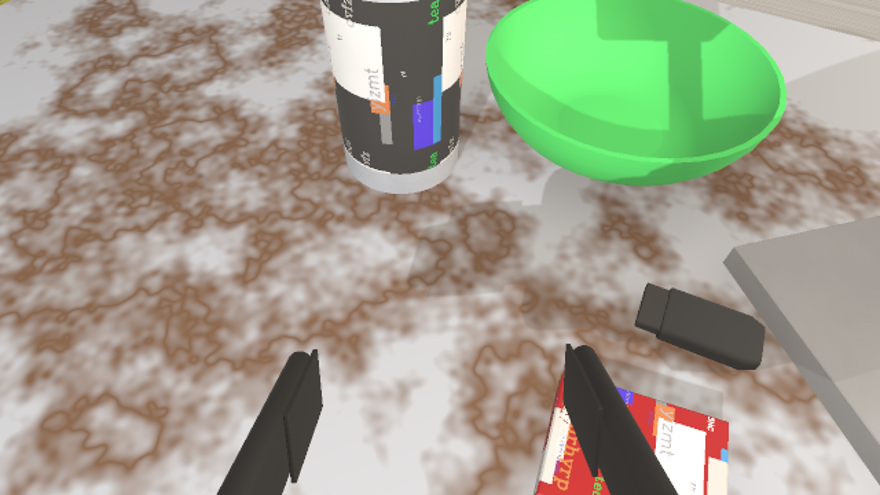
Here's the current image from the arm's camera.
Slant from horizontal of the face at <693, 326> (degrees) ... 0
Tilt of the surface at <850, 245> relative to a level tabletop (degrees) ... 0
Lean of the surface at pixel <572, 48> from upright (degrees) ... 44
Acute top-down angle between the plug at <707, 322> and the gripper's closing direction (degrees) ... 26
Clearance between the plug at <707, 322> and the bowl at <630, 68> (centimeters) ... 5
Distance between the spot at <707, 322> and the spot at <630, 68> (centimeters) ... 19
